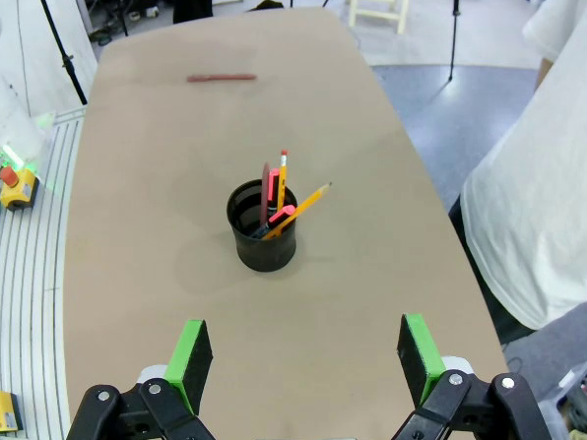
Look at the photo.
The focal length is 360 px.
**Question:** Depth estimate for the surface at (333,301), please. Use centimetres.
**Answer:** 45.8 cm

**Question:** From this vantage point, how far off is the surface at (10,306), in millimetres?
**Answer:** 560 mm

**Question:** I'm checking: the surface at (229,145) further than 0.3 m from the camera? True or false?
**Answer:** True

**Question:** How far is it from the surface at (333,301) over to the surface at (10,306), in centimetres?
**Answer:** 65.0 cm

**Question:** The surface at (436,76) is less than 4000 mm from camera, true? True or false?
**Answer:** True

